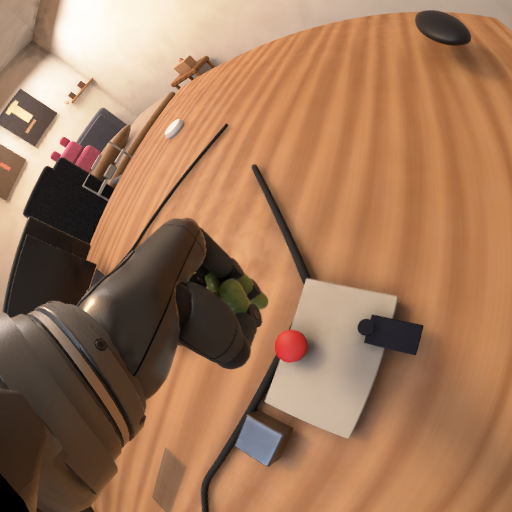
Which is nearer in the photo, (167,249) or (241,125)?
(167,249)

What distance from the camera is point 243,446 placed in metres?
0.221

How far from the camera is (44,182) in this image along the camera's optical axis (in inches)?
38.88

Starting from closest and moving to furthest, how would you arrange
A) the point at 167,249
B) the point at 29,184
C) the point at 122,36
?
the point at 167,249, the point at 122,36, the point at 29,184

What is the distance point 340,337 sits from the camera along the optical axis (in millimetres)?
226

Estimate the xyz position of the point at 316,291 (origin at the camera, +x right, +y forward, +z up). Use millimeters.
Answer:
(69, 260, -41)

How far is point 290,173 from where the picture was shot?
0.376m

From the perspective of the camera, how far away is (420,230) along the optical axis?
0.232 metres

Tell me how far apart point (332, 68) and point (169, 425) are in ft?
2.805

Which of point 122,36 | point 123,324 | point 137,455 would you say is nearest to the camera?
point 123,324

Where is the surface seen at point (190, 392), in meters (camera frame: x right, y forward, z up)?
(-0.107, 0.328, -0.224)

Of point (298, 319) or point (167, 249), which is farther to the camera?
point (298, 319)

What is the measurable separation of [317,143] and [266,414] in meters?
0.426

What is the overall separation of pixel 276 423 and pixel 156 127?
1.261 meters

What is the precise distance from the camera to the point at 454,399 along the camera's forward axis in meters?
0.147

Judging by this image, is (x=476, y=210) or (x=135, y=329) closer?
(x=135, y=329)

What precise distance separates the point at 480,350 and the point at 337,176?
11.83 inches

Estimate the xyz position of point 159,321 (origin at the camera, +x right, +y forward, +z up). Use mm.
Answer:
(-34, 76, -23)

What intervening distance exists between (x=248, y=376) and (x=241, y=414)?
5.8 cm

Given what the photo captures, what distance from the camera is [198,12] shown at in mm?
1247

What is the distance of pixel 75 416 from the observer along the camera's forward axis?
0.109 feet

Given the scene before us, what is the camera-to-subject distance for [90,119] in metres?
2.460

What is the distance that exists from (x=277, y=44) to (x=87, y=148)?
83.50 inches
